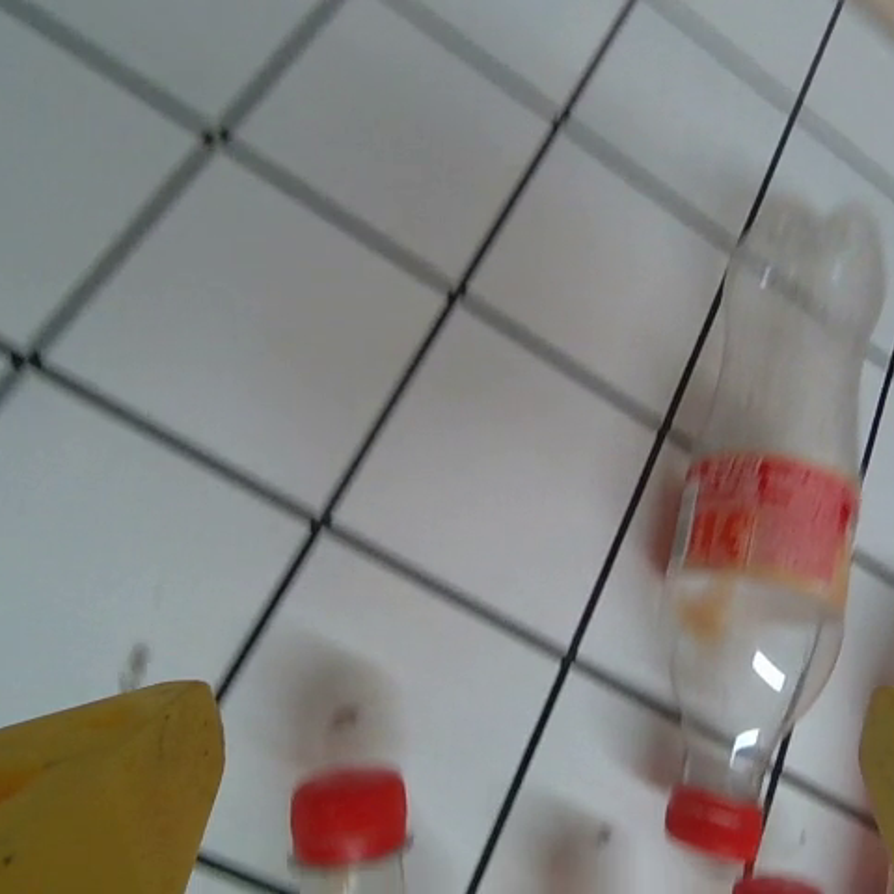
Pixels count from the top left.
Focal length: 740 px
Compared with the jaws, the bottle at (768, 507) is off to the right.
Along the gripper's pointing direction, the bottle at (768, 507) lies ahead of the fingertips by 14.3 centimeters.
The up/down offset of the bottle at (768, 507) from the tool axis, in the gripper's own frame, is 5.4 centimeters down.
